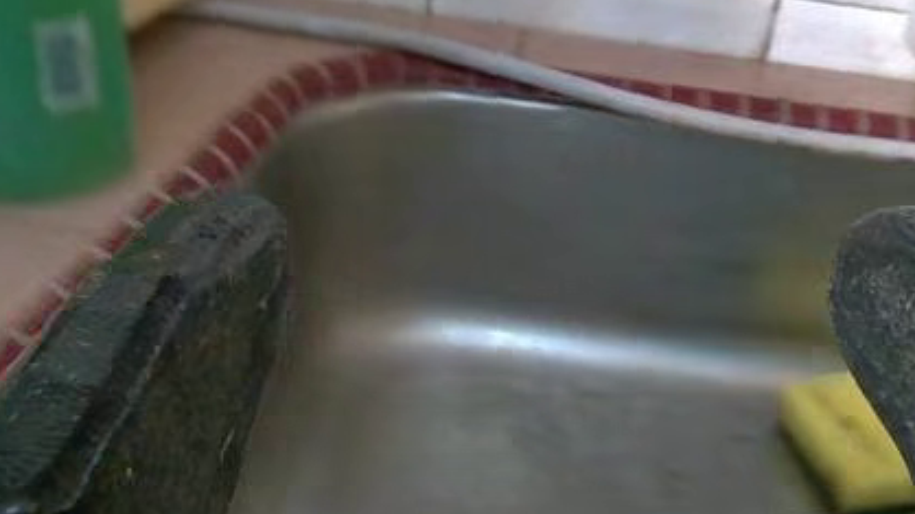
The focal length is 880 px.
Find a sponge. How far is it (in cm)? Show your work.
Location: (830, 421)
Endpoints: (806, 383), (883, 508)
Apparent span = √((883 - 806)² + (508 - 383)²) = 147 px
Physical span ≈ 6.6 cm
Distance = focal length · physical span / apparent span = 880 · 6.6 / 147 = 39.5 cm
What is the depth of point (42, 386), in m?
0.064
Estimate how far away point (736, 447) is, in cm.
43.6
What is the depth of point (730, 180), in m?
0.428
